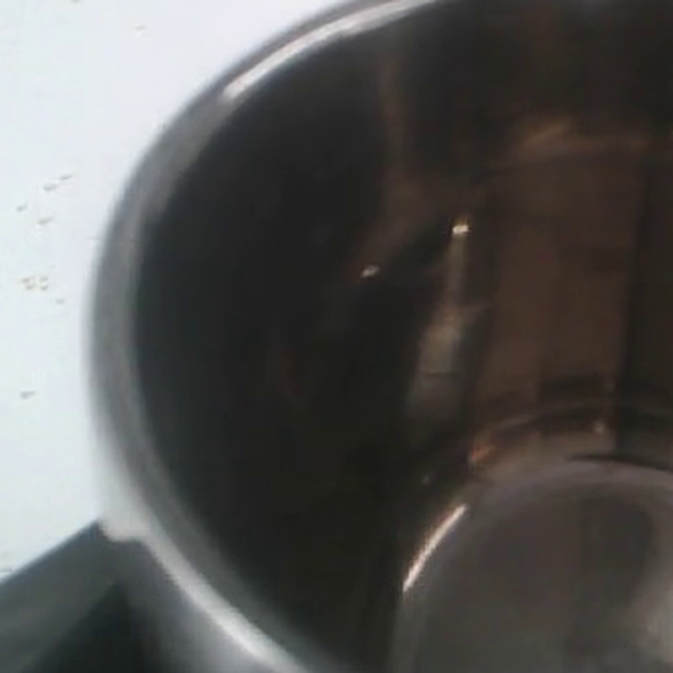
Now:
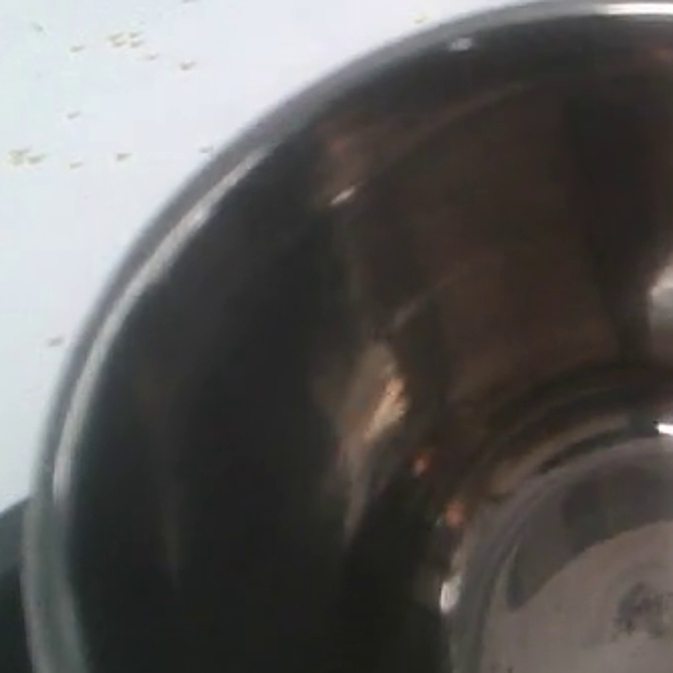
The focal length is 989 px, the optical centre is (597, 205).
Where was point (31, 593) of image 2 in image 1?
on the gripper
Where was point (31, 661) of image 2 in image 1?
on the gripper
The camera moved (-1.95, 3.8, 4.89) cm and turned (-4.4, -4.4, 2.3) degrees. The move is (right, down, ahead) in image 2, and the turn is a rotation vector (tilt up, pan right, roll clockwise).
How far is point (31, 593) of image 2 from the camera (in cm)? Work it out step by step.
Same point in image 1: it moves with the camera, so can't triangulate
Depth ≈ 8.0 cm
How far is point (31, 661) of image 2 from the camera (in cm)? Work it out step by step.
Same point in image 1: it moves with the camera, so can't triangulate
Depth ≈ 8.1 cm
